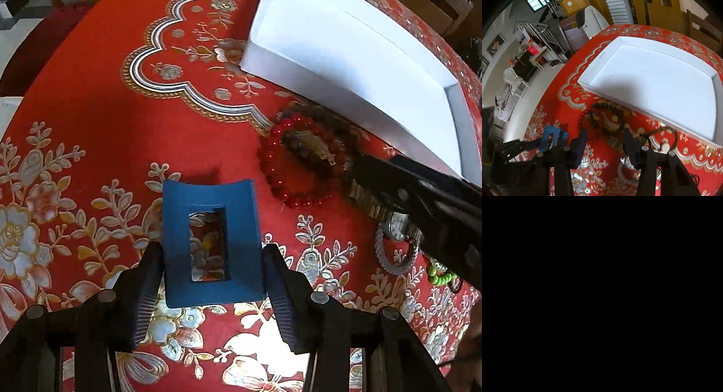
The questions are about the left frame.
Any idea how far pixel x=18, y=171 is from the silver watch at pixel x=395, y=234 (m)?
0.293 m
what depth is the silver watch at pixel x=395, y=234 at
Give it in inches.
6.9 in
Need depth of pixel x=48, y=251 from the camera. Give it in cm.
12.2 cm
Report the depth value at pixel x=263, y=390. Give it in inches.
5.4 in
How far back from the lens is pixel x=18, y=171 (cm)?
12.4 cm
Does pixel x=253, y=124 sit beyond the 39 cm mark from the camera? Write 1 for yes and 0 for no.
0
